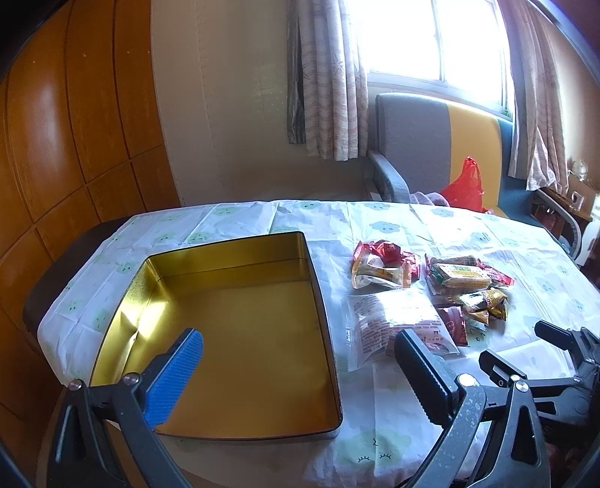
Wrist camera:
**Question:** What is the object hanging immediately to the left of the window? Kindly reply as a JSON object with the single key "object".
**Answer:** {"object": "curtain"}

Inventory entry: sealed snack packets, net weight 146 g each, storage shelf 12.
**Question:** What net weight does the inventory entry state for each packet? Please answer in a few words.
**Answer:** 146 g each

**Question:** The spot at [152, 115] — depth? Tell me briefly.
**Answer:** Looking through the camera, the spot at [152, 115] is about 1.159 m away.

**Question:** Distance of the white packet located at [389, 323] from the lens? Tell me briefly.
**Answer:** From the lens, the white packet located at [389, 323] is about 0.209 m away.

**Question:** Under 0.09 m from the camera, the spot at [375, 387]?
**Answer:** nope

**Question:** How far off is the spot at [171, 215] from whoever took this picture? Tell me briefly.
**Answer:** From where the picture was taken, the spot at [171, 215] is about 0.593 m away.

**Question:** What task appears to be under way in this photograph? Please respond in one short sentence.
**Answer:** A pair of robotic grippers appears to be preparing to place packaged food items into a gold-coloured box.

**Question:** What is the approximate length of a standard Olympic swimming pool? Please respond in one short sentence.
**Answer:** A standard Olympic swimming pool is 50 metres long.

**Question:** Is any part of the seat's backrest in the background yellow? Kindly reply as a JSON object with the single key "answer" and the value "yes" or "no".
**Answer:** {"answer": "yes"}

